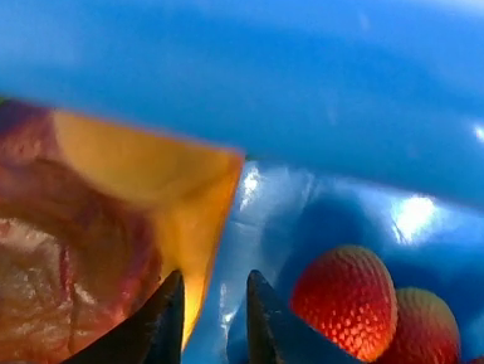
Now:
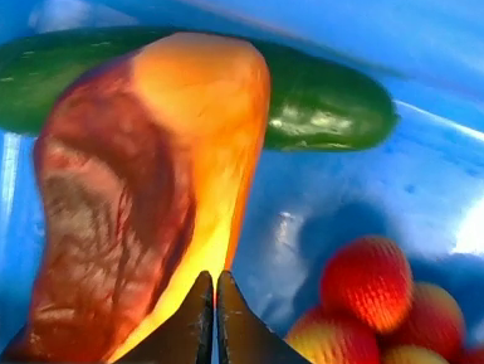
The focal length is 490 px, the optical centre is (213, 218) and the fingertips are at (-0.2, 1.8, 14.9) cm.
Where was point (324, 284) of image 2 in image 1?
[294, 307]
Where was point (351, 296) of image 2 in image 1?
[324, 325]
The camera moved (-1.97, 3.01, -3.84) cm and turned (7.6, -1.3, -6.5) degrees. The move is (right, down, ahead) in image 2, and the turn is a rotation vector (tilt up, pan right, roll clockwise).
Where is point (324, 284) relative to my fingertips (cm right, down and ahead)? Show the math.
In image 1: (294, 307)
Lens distortion: small
Corrected for the turn = (294, 307) rotated by (-7.6, 1.3, 6.5) degrees = (294, 386)
Parallax in y = 386 − 284 = 102 px
Pixels from centre = 386 − 218 = 168 px
Depth = (focal length × move down − pixels from centre × move ahead) ÷ parallax = (490 × 3.01 − 168 × (-3.84)) ÷ 102 = (1474.9 − (-645.12)) ÷ 102 = 2120.02 ÷ 102 = 20.8 cm
Right of the camera = (x − centre x) × depth ÷ focal length = (324 − 213) × 20.8 ÷ 490 = 4.7 cm
Down from the camera = (y − centre y) × depth ÷ focal length = (284 − 218) × 20.8 ÷ 490 = 2.8 cm
From the fingertips = (right, down, depth) − fingertips = (4.7, 2.8, 20.8) − (-0.2, 1.8, 14.9) = (4.9, 1.0, 5.9) cm
Is that point where the fingertips would close? no
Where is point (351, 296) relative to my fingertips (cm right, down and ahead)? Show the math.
In image 1: (324, 325)
Lens distortion: small
Corrected for the turn = (324, 325) rotated by (-7.6, 1.3, 6.5) degrees = (323, 410)
Parallax in y = 410 − 296 = 114 px
Pixels from centre = 410 − 218 = 192 px
Depth = (focal length × move down − pixels from centre × move ahead) ÷ parallax = (490 × 3.01 − 192 × (-3.84)) ÷ 114 = (1474.9 − (-737.28)) ÷ 114 = 2212.18 ÷ 114 = 19.4 cm
Right of the camera = (x − centre x) × depth ÷ focal length = (351 − 213) × 19.4 ÷ 490 = 5.5 cm
Down from the camera = (y − centre y) × depth ÷ focal length = (296 − 218) × 19.4 ÷ 490 = 3.1 cm
From the fingertips = (right, down, depth) − fingertips = (5.5, 3.1, 19.4) − (-0.2, 1.8, 14.9) = (5.7, 1.3, 4.5) cm
Is that point where the fingertips would close? no
